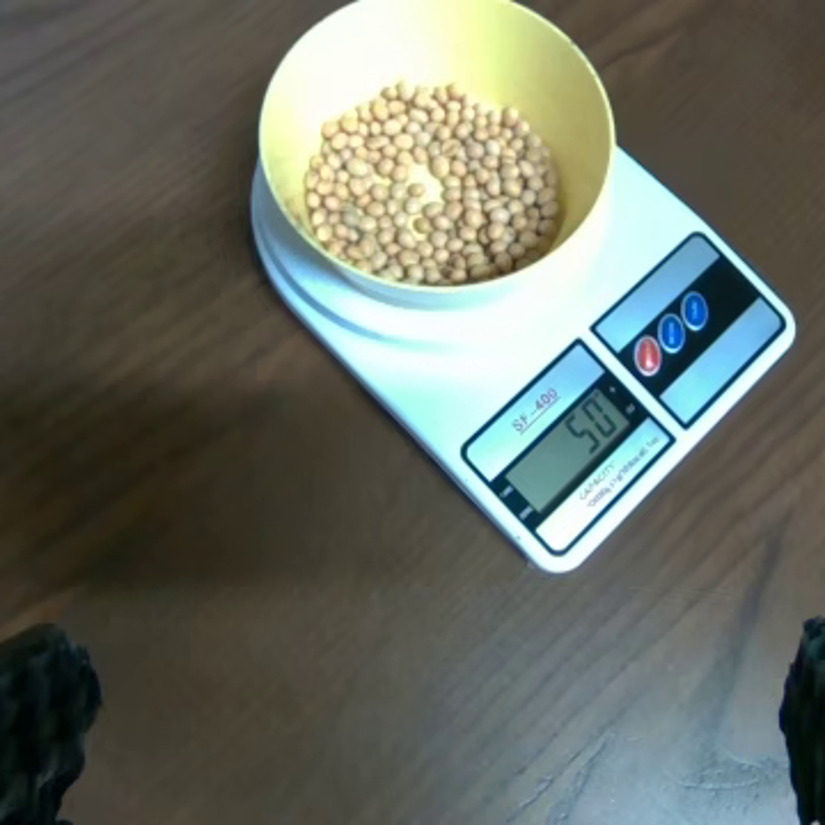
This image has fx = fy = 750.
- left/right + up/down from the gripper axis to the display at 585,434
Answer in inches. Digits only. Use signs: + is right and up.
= 2.1, -2.4
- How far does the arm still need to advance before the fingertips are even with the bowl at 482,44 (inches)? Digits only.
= 9.9
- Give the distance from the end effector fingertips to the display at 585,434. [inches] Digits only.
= 7.9
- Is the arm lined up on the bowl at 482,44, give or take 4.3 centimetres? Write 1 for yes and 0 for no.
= 0
